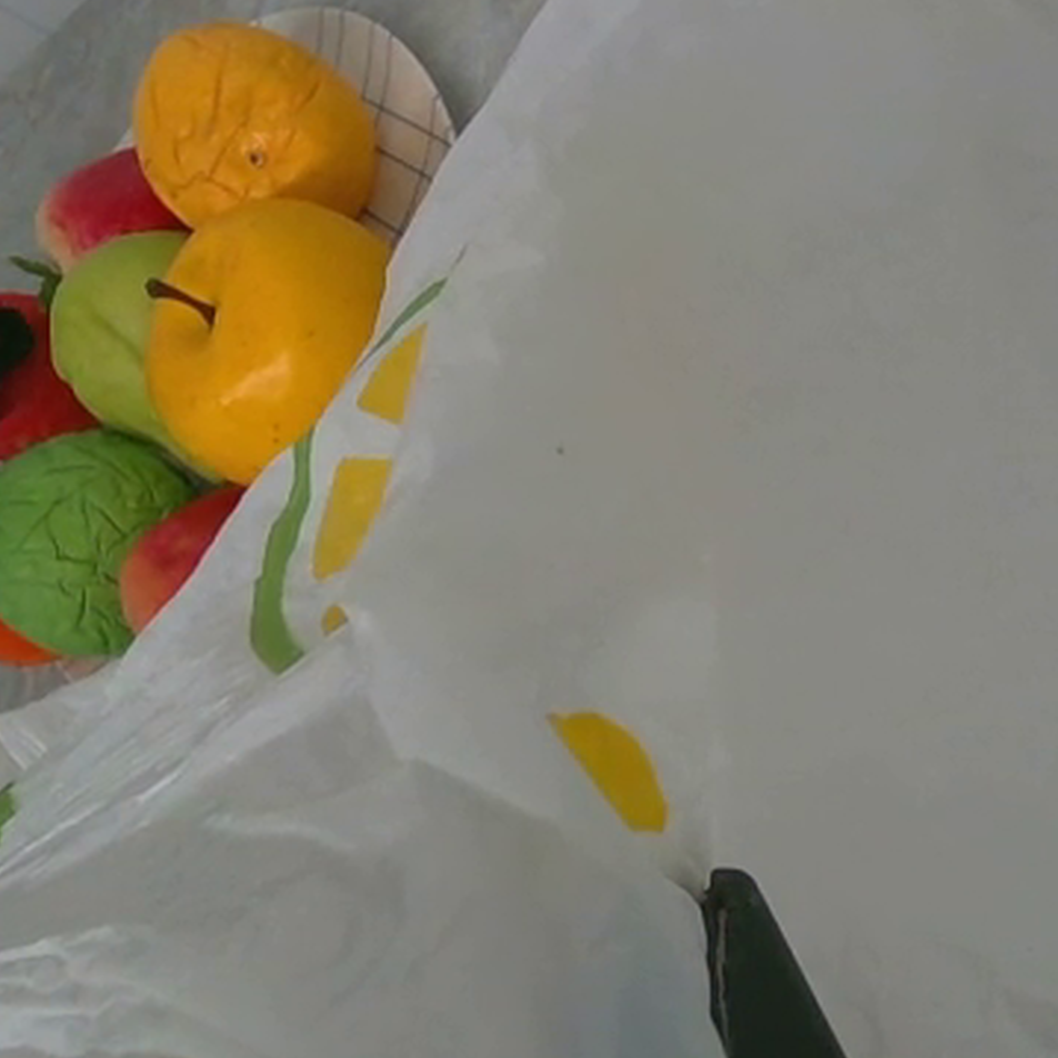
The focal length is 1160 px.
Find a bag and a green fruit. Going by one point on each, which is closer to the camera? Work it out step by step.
Bag: at (962, 455), depth ≈ 23.1 cm
Green fruit: at (63, 511), depth ≈ 33.9 cm
Compare the depths: 23.1 < 33.9
Closer: bag
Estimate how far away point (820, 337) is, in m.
0.237
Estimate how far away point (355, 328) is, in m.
0.291
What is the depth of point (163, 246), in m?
0.347
